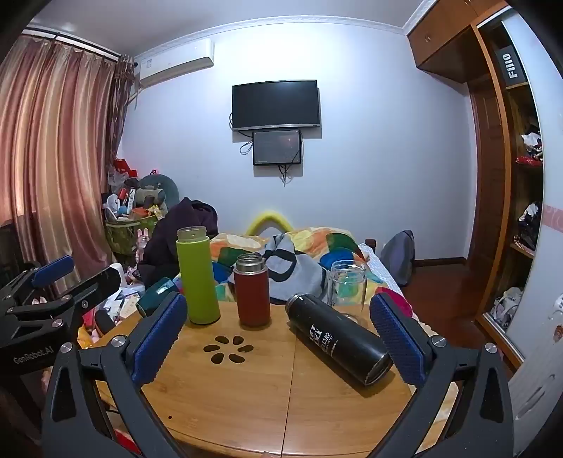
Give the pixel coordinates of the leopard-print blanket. Not visible
Find the distance between the multicoloured blanket at pixel column 315, row 242 and the point at column 276, row 204. [metres] Number only. 0.92
